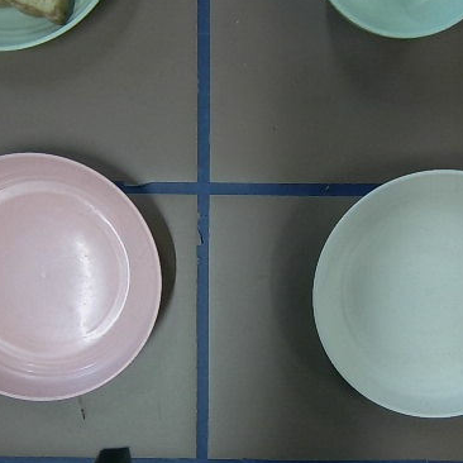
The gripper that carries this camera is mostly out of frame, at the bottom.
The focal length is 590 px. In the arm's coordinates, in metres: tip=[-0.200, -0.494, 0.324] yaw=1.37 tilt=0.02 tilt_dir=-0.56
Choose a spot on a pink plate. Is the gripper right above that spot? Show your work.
Pink plate: pixel (34, 267)
Going straight down, the gripper lands at: (279, 265)
Error right in the picture: about -0.207 m
Error up in the picture: about 0.001 m
Picture right, in the arm's axes = (cos(yaw), sin(yaw)) = (cos(1.37), sin(1.37)) = (0.199, 0.980)
Picture up, in the arm's axes = (-sin(yaw), cos(yaw)) = (-0.980, 0.199)
Move = error right * picture right + error up * picture up = -0.207 * (0.199, 0.980) + 0.001 * (-0.980, 0.199) = (-0.042, -0.203) m
Target = tip + move = (-0.200, -0.494) + (-0.042, -0.203) = (-0.242, -0.697) m
Distance to move = sqrt((-0.042)^2 + (-0.203)^2) = 0.207 m
Lined up (within 0.02 m)? 0.207 >= 0.02, so no
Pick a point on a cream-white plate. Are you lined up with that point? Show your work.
Cream-white plate: pixel (439, 277)
Going straight down, the gripper lands at: (279, 265)
Error right in the picture: about 0.133 m
Error up in the picture: about -0.011 m
Picture right, in the arm's axes = (cos(yaw), sin(yaw)) = (cos(1.37), sin(1.37)) = (0.199, 0.980)
Picture up, in the arm's axes = (-sin(yaw), cos(yaw)) = (-0.980, 0.199)
Move = error right * picture right + error up * picture up = 0.133 * (0.199, 0.980) + (-0.011) * (-0.980, 0.199) = (0.037, 0.128) m
Target = tip + move = (-0.200, -0.494) + (0.037, 0.128) = (-0.163, -0.366) m
Distance to move = sqrt(0.037^2 + 0.128^2) = 0.133 m
Lined up (within 0.02 m)? 0.133 >= 0.02, so no
